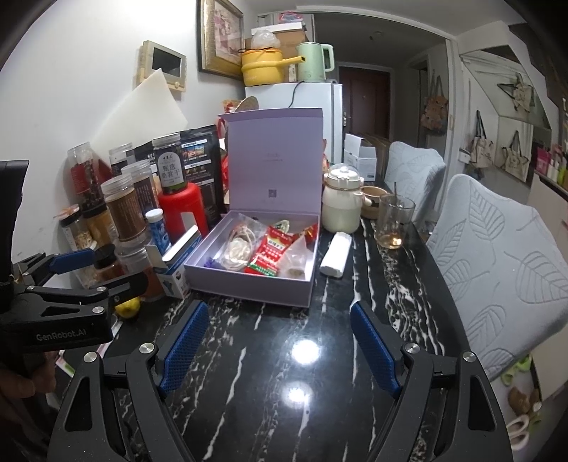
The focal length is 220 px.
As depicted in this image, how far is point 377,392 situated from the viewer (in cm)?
21.0

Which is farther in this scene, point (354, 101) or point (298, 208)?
point (354, 101)

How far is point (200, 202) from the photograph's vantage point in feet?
1.452

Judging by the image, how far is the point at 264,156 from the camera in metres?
0.469

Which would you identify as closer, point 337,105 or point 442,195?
point 337,105

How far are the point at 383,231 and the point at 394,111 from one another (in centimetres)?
376.4

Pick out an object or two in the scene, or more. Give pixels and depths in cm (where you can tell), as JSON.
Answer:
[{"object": "glass", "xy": [394, 222]}, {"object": "clear pouch", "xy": [295, 261]}, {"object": "cream pot", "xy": [343, 204], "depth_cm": 46.6}, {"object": "white roll", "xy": [336, 254], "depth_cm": 42.6}, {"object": "lilac box", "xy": [249, 290], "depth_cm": 34.9}, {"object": "red sachet", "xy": [272, 254], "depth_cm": 41.7}]

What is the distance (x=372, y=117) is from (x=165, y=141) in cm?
396.7

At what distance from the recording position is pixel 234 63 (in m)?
0.823

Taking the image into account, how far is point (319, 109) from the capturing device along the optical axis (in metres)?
0.368

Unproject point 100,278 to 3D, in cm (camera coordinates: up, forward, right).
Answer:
(-6.8, 30.4, -33.5)

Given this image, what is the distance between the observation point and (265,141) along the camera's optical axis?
1.495ft

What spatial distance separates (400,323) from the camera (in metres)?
0.295

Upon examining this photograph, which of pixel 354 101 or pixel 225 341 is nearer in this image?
pixel 225 341

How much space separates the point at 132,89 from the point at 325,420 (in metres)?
0.808

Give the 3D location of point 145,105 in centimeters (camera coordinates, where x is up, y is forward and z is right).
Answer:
(38.4, 43.8, -37.6)

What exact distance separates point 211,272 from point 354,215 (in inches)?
13.23

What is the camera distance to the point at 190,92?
2.130 ft
